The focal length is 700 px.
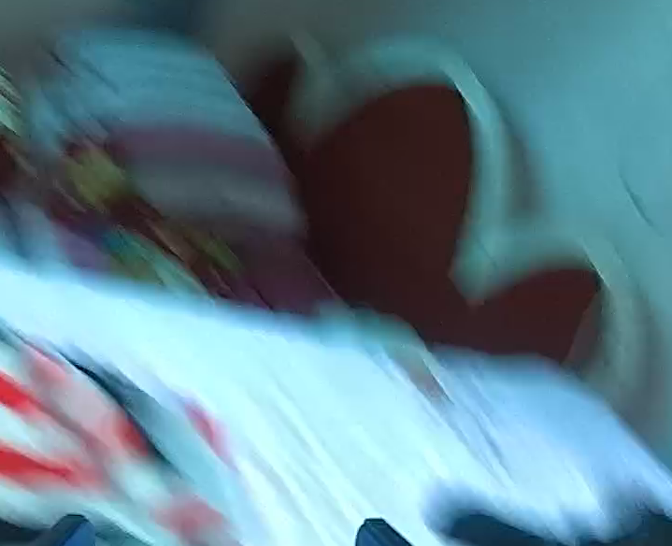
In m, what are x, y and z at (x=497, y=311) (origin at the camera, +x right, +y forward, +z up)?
(0.308, 1.294, -0.068)

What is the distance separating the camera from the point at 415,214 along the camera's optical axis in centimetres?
146.6

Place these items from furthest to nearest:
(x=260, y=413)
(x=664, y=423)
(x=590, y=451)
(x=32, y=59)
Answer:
(x=32, y=59) > (x=664, y=423) > (x=590, y=451) > (x=260, y=413)

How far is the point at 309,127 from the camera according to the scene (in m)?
1.73

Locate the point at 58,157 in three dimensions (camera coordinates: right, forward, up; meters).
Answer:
(-0.525, 1.247, 0.233)

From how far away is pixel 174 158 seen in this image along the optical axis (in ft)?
4.28

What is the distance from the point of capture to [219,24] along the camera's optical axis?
1.84 m

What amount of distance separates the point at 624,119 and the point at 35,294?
3.786 ft

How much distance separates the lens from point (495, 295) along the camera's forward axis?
1306mm

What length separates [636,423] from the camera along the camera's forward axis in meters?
1.10

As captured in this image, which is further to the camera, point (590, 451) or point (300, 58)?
point (300, 58)

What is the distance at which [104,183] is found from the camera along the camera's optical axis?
123.6cm

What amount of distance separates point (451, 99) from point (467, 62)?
13.3 cm

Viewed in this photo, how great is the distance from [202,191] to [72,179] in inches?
9.93

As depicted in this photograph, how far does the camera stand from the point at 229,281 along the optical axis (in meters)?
1.31

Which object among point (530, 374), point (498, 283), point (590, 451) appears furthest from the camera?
point (498, 283)

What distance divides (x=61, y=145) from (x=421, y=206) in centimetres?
74.4

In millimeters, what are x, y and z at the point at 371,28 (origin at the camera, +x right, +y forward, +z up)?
(106, 1735, 639)

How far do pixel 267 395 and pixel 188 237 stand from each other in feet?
2.88

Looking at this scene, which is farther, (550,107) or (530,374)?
(550,107)

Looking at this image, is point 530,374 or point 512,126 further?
point 512,126

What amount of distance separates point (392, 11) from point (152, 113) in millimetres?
727

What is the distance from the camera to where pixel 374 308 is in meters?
1.48
